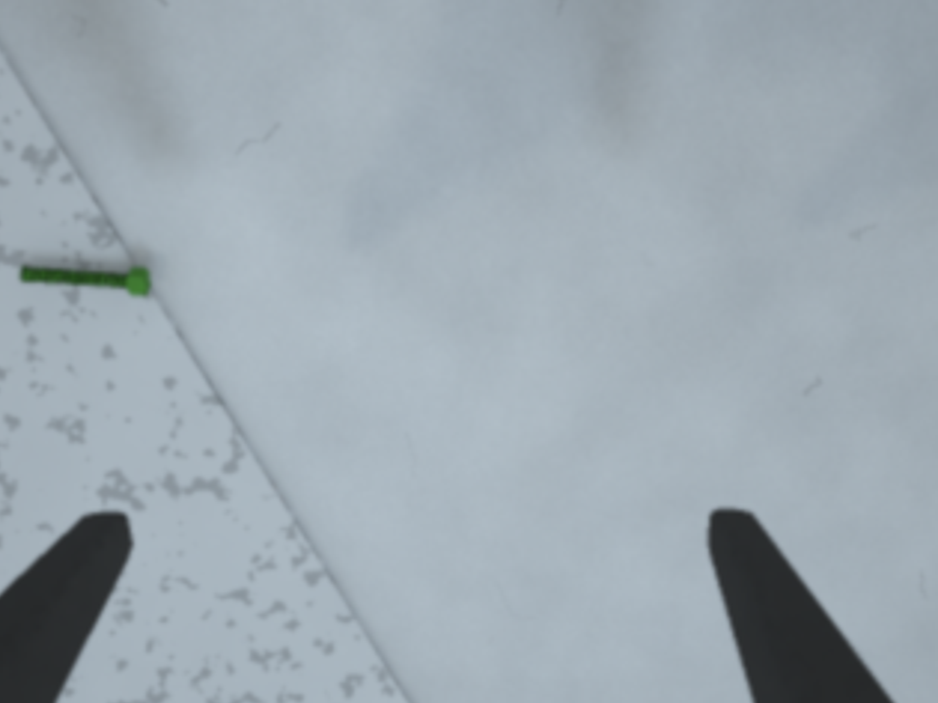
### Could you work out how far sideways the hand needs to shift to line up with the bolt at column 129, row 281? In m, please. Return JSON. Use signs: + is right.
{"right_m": -0.054}

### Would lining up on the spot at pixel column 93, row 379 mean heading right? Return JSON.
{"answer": false}

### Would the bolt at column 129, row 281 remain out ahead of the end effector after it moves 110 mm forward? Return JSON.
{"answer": false}

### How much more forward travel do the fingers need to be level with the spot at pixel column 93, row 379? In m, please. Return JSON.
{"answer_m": 0.056}

